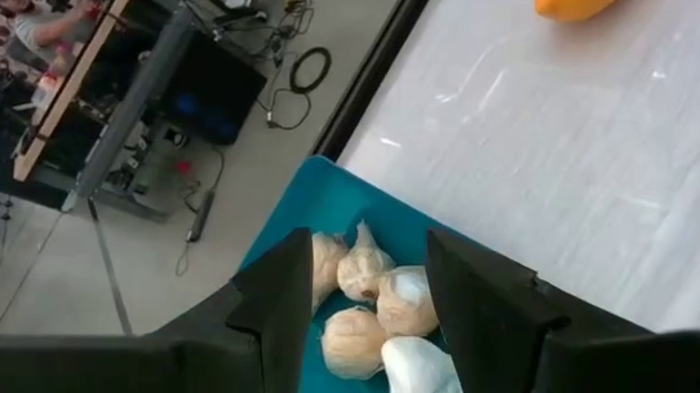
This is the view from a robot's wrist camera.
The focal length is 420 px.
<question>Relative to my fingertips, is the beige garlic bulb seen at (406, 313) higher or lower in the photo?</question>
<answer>Lower</answer>
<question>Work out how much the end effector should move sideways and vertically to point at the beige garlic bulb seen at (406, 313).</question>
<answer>34 millimetres right, 98 millimetres down</answer>
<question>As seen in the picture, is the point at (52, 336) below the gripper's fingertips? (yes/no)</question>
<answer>Yes</answer>
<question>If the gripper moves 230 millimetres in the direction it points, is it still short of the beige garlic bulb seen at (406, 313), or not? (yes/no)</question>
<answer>No</answer>
